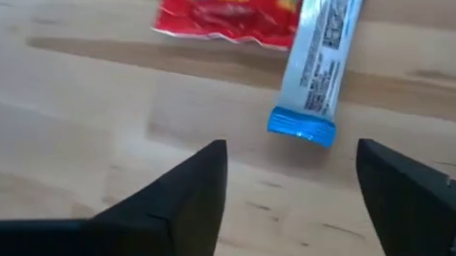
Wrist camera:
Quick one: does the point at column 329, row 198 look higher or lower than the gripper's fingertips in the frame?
lower
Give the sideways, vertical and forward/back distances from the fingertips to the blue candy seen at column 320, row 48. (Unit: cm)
1.6 right, 2.3 up, 6.0 forward
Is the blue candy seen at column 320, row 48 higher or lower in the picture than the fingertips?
higher
